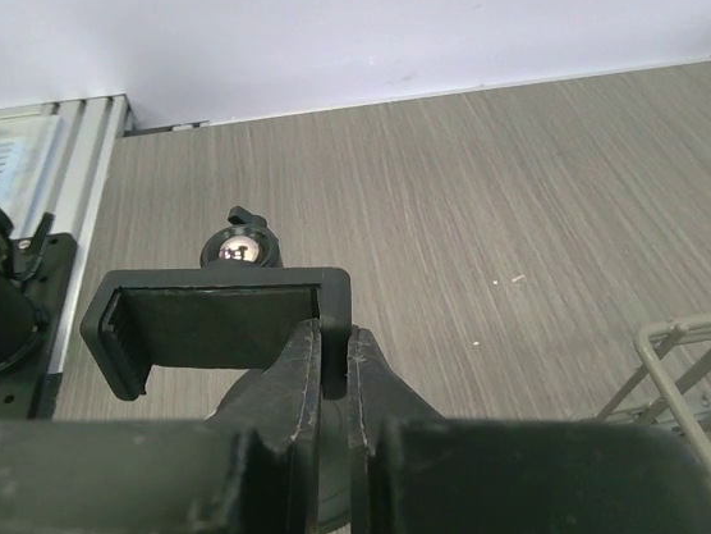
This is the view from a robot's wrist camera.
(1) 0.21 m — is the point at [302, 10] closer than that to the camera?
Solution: Nope.
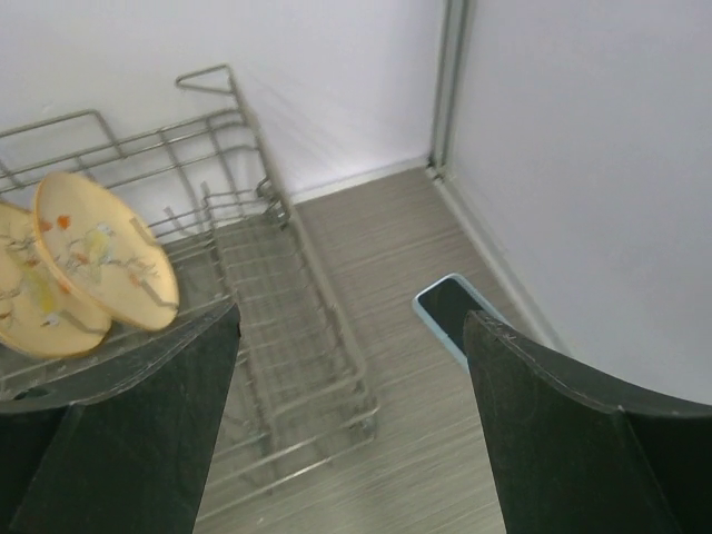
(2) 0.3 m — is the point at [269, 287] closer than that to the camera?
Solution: Nope.
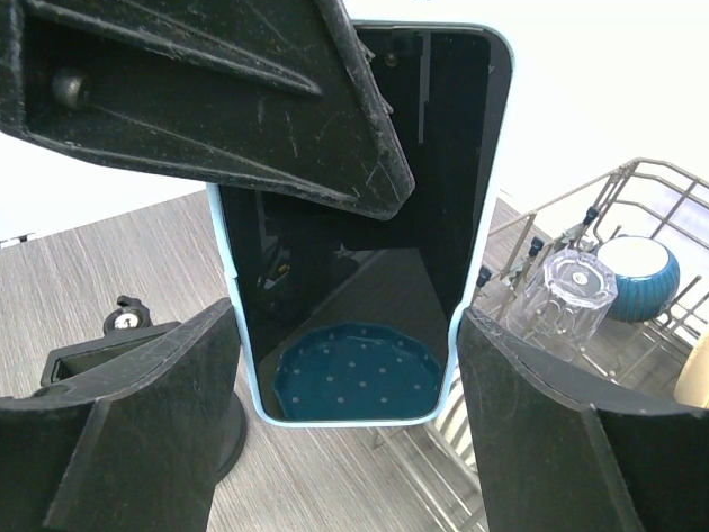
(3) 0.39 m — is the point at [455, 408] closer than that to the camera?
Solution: Yep.
